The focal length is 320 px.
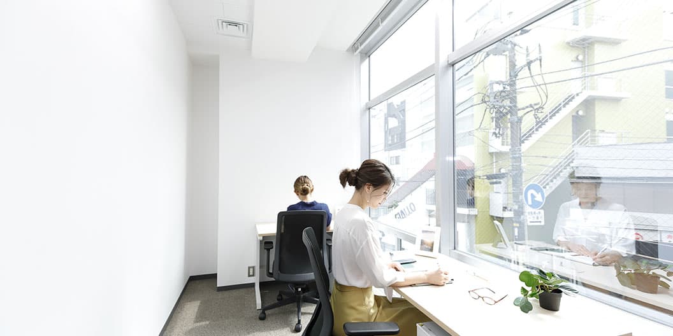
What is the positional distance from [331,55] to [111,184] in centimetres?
304

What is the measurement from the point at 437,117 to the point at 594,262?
1.31 metres

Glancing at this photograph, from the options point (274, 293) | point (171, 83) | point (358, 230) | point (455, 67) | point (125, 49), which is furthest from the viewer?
point (274, 293)

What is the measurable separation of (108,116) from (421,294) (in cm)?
165

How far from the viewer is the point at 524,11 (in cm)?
174

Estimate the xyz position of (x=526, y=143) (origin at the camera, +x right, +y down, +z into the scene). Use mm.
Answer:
(1033, -134, 1717)

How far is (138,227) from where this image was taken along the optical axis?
1900mm

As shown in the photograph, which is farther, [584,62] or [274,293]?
[274,293]

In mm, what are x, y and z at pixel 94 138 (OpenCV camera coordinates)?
(-1022, -125, 1328)

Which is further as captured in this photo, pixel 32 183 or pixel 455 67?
pixel 455 67

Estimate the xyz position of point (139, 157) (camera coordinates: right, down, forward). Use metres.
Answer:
(-1.19, -0.06, 1.90)

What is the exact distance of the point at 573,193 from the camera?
1.47 meters

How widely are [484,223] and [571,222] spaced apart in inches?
23.0

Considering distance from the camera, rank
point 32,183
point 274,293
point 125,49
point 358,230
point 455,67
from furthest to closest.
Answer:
point 274,293, point 455,67, point 125,49, point 358,230, point 32,183

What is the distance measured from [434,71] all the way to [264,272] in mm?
2833

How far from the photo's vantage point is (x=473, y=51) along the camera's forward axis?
2.08 m

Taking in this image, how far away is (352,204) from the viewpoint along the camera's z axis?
1560 millimetres

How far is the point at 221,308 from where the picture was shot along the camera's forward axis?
300 cm

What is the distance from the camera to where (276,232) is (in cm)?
263

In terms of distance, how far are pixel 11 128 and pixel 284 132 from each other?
2.92 metres

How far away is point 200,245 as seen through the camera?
3932 millimetres

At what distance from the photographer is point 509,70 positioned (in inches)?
72.8

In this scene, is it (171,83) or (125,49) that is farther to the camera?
(171,83)
